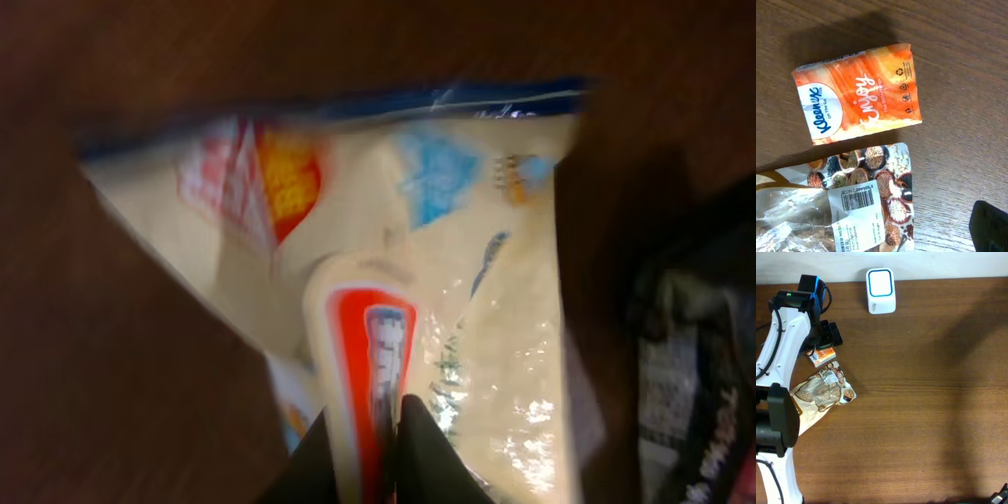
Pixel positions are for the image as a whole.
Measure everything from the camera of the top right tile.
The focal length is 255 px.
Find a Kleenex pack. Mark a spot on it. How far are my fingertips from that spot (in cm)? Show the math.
Where the fingertips would meet: at (845, 216), depth ≈ 9.5 cm
Kleenex pack: at (859, 95), depth ≈ 15.8 cm
Forward = object depth - fingertip depth = 15.8 - 9.5 = 6.3 cm
Right of the fingertips ≈ 0.8 cm
Down from the fingertips ≈ -5.3 cm
Straight-line distance = √(forward² + right² + down²) = √(6.3² + 0.8² + (-5.3)²) = 8.3 cm
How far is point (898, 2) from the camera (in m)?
0.169
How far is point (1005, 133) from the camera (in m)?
0.192
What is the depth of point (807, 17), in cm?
17.3
